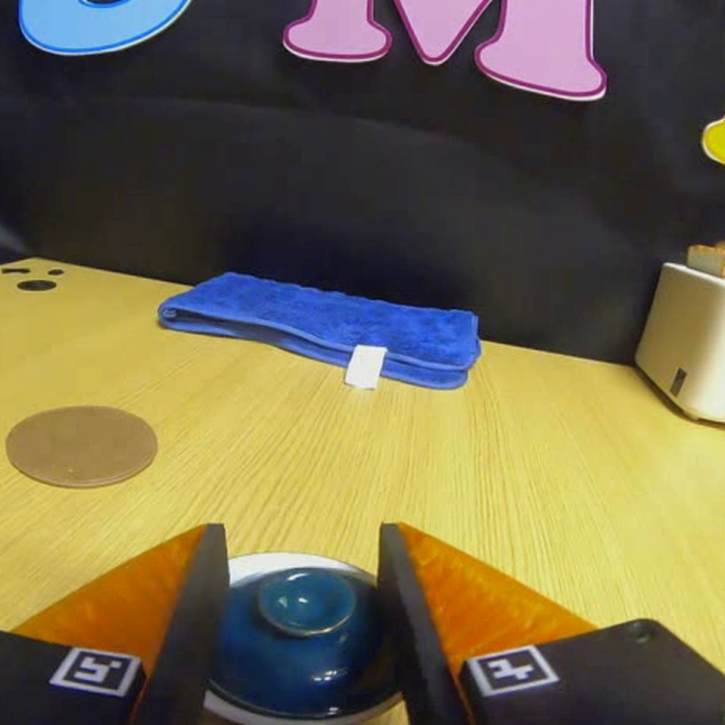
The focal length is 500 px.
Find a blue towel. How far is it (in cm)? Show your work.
Position in the image: (310, 322)
Endpoints: (164, 302), (478, 354)
Span in pixels = √((478 - 164)² + (354 - 302)²) = 318 px
Actual span ≈ 38.1 cm
Distance = focal length × actual span / span in pixels = 500 × 38.1 / 318 = 59.9 cm
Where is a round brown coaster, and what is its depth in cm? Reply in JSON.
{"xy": [83, 447], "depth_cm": 29.3}
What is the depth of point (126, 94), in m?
0.588
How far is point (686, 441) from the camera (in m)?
0.381
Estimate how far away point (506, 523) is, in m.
0.265
